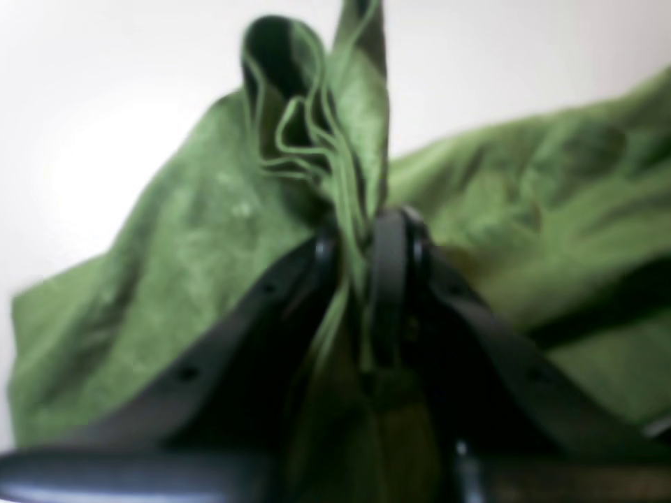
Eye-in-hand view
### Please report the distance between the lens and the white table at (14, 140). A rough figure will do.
8 inches

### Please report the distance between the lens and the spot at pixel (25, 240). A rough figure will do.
8 inches

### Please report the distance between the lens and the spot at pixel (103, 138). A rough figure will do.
8 inches

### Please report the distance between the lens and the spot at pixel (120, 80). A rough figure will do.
9 inches

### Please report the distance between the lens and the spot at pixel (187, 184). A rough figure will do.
7 inches

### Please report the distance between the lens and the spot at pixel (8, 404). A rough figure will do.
7 inches

